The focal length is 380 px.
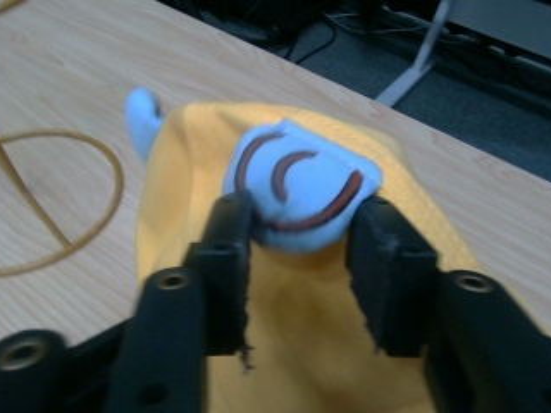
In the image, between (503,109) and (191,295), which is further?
(503,109)

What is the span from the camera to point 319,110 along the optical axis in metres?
0.43

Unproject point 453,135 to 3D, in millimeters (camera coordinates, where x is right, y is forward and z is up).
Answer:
(660, 1407, 265)

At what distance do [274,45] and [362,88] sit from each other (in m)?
0.45

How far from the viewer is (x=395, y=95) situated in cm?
146.9

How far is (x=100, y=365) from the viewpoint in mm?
63

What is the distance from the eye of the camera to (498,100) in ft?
5.20

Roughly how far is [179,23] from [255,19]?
1.24 metres

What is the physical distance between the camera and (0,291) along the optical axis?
0.26 metres

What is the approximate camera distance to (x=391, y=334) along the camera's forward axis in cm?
7.9

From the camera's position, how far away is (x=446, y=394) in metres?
0.07

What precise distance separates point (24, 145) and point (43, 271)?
0.478 feet

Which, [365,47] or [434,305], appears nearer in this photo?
[434,305]

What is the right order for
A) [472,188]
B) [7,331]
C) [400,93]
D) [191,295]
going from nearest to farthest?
[191,295]
[7,331]
[472,188]
[400,93]

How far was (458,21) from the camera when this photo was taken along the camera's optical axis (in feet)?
4.72

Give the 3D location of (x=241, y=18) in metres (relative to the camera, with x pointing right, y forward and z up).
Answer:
(-0.148, 1.630, 0.827)

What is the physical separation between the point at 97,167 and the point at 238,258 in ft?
1.03

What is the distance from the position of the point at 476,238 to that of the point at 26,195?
1.294ft

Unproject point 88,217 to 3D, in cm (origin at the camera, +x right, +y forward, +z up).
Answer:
(-15.6, 30.6, -0.9)

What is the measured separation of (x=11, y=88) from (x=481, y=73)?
1.85 m

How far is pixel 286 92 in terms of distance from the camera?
447 millimetres

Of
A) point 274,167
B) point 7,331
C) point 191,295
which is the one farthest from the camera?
point 7,331

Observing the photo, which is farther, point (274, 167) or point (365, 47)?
point (365, 47)
